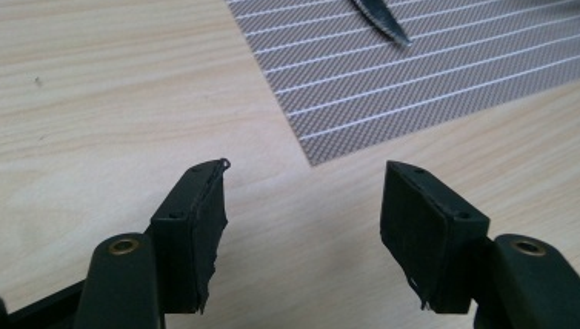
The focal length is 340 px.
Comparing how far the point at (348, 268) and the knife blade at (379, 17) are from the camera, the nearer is the point at (348, 268).
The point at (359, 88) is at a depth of 15.3 cm.
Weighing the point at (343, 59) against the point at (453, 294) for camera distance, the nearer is the point at (453, 294).
